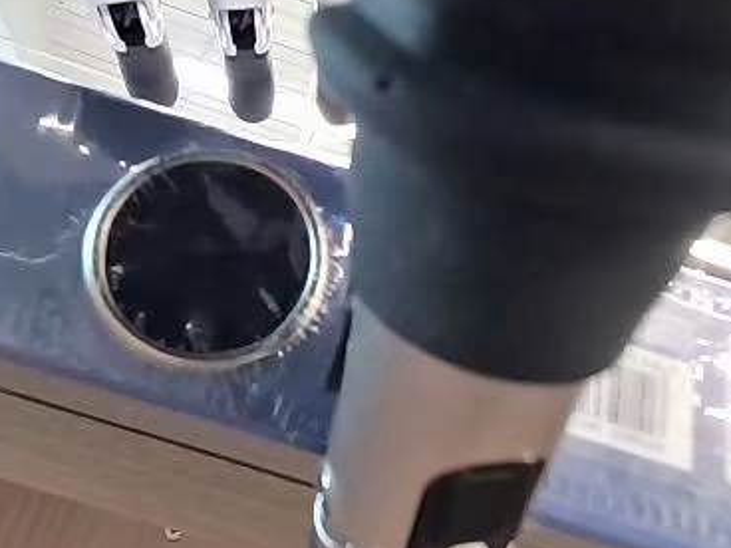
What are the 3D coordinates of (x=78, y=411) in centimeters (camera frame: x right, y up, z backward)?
(-6.1, -2.9, -12.7)

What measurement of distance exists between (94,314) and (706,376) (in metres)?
0.12

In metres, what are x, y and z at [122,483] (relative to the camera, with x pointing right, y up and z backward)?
(-0.058, -0.050, -0.145)

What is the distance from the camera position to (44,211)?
107 millimetres

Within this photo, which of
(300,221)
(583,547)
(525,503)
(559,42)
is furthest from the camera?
(583,547)

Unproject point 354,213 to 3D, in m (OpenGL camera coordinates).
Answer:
(-0.001, 0.006, -0.063)

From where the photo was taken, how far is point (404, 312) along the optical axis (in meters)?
0.06

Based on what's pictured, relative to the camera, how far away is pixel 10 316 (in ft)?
0.36

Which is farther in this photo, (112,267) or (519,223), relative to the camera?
(112,267)

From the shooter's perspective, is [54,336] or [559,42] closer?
[559,42]

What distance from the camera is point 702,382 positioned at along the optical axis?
0.423 ft

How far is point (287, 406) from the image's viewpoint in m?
0.12

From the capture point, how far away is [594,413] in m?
0.13

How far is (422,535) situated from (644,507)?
3.02 inches

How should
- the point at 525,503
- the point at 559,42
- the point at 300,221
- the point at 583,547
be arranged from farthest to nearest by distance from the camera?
1. the point at 583,547
2. the point at 300,221
3. the point at 525,503
4. the point at 559,42

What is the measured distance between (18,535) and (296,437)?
1.041ft

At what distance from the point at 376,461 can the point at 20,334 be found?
0.08 metres

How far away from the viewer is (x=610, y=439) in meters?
0.13

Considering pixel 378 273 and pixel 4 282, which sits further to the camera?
pixel 4 282

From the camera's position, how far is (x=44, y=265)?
11.0cm

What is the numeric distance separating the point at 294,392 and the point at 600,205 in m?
0.08

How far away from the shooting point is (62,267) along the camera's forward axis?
0.363 feet
